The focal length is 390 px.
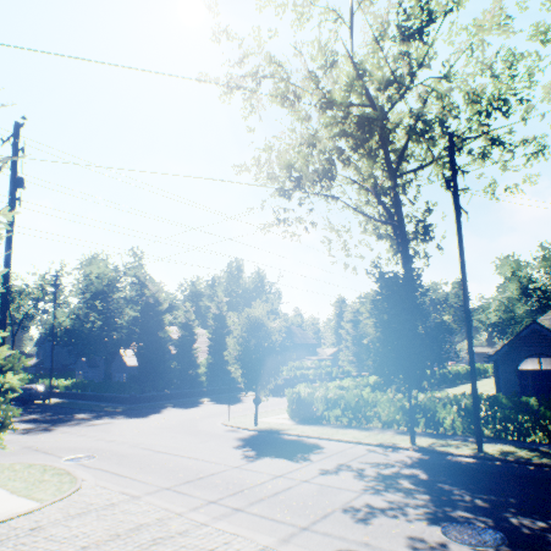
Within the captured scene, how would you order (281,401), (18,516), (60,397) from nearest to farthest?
(18,516) → (281,401) → (60,397)

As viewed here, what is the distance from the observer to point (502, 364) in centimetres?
2356

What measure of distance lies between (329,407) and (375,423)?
2.59m

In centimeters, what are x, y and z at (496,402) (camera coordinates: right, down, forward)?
(895, 521, 1560)

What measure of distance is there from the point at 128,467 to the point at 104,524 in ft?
16.3

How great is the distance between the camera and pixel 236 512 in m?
8.59

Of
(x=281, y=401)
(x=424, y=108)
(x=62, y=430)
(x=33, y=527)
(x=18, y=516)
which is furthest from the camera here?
(x=281, y=401)

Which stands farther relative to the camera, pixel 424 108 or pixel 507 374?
pixel 507 374

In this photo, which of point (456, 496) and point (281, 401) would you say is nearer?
point (456, 496)

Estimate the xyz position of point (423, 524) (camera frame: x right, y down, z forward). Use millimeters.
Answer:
(3062, 5191, 7767)

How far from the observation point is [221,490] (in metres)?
10.1

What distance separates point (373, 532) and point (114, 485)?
7.39m

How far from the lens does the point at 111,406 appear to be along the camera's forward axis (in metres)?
30.4

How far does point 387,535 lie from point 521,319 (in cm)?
8197

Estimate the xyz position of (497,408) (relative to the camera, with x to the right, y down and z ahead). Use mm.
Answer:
(8977, 5440, 15536)

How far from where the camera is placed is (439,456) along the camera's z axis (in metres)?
13.4

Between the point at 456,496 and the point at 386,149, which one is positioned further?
the point at 386,149

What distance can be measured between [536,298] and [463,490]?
8530cm

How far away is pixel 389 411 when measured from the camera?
18.1 meters

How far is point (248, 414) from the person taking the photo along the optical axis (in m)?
23.9

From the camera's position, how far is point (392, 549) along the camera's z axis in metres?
6.77

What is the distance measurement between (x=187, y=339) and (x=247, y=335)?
1923 cm

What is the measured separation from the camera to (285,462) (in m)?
12.9
